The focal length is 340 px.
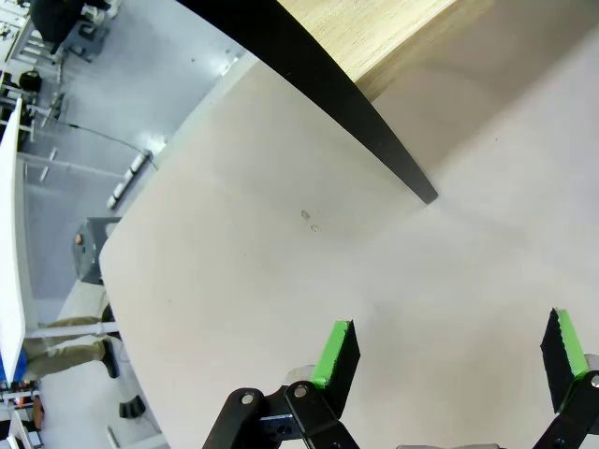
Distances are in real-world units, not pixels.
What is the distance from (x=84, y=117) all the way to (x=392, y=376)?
6.831 feet

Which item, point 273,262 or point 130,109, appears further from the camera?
point 130,109

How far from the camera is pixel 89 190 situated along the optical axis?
5.074 ft

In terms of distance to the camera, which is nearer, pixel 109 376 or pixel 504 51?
pixel 504 51

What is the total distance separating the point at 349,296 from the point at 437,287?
0.072 meters

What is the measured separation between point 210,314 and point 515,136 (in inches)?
12.75

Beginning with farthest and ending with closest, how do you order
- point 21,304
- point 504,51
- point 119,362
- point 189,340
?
point 119,362 > point 21,304 > point 189,340 > point 504,51

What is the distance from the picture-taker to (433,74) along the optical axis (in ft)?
0.846

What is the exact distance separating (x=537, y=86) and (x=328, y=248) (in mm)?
239

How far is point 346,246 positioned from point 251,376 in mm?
151

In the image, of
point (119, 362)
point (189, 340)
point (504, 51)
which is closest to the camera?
point (504, 51)

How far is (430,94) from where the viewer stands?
259 mm

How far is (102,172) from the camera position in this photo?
57.95 inches

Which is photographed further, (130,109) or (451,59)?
(130,109)

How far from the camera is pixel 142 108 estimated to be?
4.606 feet

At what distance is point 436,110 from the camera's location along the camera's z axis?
256mm

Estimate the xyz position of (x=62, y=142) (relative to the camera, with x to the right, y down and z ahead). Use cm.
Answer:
(-152.1, -61.9, 165.9)

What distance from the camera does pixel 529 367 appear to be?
0.210m

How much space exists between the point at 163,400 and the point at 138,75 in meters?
1.676

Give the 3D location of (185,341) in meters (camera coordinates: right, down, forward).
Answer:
(-0.127, 0.105, 0.330)

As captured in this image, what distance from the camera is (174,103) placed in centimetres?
133.2

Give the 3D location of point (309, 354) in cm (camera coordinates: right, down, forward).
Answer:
(0.3, 9.7, 28.1)

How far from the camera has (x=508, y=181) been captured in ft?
0.758
